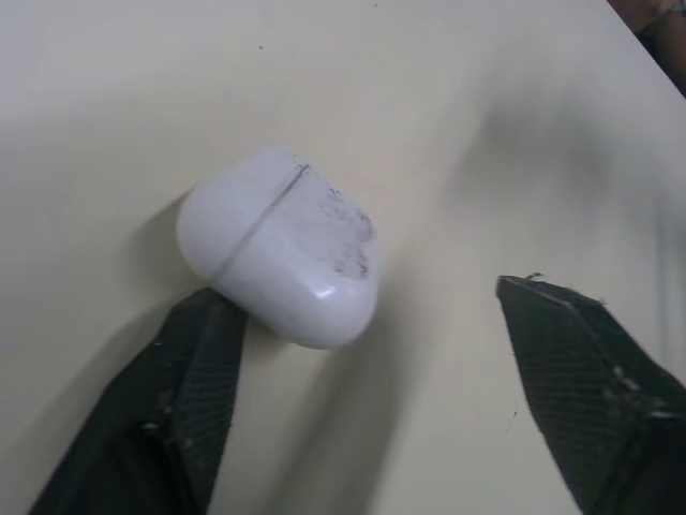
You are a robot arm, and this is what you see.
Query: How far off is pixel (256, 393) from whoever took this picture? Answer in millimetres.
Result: 93 mm
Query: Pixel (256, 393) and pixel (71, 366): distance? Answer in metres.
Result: 0.036 m
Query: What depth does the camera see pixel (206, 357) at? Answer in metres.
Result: 0.069 m
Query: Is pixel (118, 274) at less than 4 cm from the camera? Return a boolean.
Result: false
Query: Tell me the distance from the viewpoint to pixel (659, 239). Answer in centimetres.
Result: 26.4 cm
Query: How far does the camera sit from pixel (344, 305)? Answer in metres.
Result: 0.081 m
